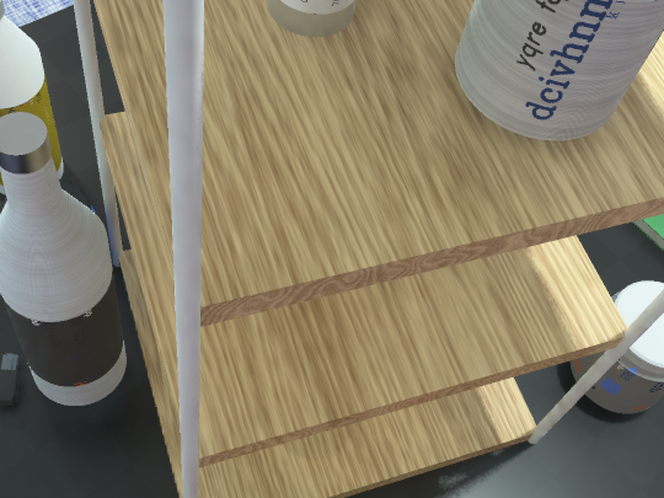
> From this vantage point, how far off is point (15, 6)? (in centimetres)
174.4 cm
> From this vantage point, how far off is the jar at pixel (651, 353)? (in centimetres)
69.3 cm
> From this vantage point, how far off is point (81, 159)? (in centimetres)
83.5 cm
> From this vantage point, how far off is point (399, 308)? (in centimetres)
56.4 cm
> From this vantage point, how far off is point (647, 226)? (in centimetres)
87.2 cm
